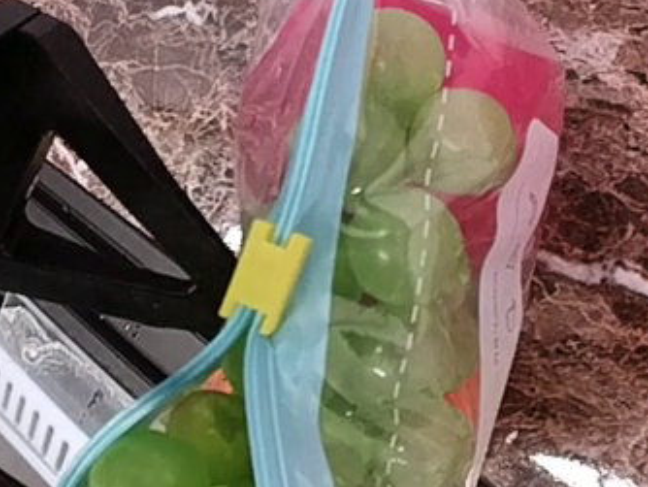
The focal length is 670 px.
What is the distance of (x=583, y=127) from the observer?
185 millimetres

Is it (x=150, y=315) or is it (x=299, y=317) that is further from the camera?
(x=150, y=315)

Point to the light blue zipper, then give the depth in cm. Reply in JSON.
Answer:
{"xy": [338, 72], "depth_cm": 9.4}

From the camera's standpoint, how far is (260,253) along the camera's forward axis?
9.2cm

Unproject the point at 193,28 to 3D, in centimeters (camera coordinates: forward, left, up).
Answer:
(24.1, 4.9, 8.3)

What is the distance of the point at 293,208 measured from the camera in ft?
0.303

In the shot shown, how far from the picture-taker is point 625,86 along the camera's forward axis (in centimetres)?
17.9

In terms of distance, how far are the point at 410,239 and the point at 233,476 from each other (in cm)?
4.6

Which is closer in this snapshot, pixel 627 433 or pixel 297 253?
pixel 297 253

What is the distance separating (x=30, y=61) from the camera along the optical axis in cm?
11.7

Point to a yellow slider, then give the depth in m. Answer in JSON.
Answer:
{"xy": [264, 278], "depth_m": 0.091}

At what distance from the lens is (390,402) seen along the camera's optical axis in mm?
99

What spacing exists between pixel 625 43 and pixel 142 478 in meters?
0.173

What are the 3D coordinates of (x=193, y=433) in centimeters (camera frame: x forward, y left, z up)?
(9.8, 2.0, -2.9)

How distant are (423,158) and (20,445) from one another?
259mm

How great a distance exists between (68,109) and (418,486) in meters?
0.094

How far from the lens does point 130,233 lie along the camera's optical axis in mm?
252

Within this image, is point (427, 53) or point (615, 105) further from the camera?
point (615, 105)

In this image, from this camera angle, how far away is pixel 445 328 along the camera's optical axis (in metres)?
0.101

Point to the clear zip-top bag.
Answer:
(493, 276)
